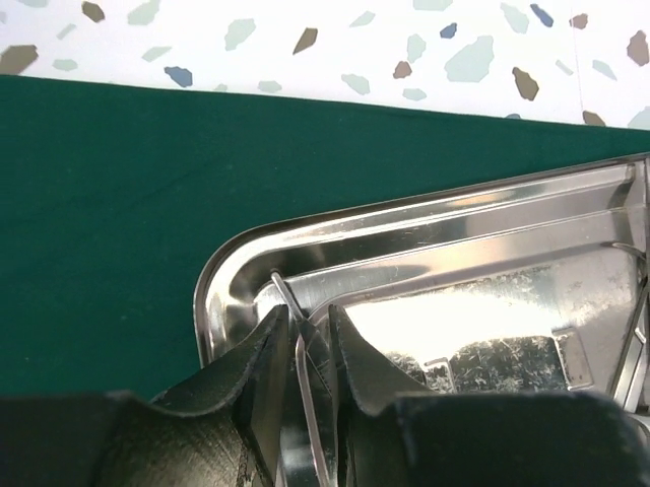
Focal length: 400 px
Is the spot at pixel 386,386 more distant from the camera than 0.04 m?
Yes
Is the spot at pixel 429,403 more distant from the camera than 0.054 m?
No
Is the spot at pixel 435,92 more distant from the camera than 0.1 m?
Yes
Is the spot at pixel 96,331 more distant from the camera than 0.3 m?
No
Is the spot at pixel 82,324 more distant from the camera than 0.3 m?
No
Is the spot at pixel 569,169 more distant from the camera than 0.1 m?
Yes
